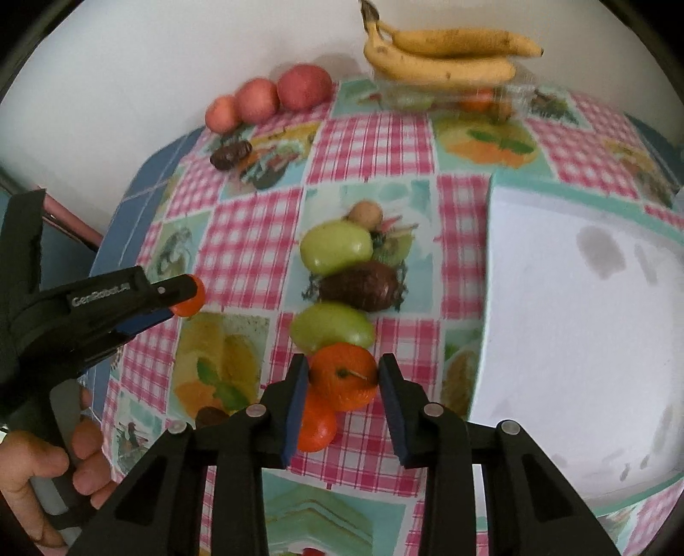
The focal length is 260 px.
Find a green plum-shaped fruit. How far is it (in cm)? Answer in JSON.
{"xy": [333, 246], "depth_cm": 17.4}
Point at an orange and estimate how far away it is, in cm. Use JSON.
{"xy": [343, 371], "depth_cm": 11.1}
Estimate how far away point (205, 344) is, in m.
0.220
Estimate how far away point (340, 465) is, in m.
0.153
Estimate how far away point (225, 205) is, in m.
0.274
